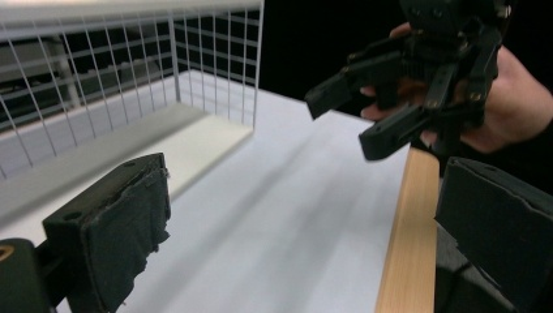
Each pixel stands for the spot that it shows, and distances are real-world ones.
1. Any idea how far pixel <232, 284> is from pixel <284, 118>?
33.1 centimeters
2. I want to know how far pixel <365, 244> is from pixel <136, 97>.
43.7 centimeters
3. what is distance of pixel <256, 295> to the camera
23.8 centimeters
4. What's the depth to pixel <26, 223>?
25.4 centimeters
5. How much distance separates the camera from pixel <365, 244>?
29.7 centimeters
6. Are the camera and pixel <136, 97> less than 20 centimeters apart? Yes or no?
no
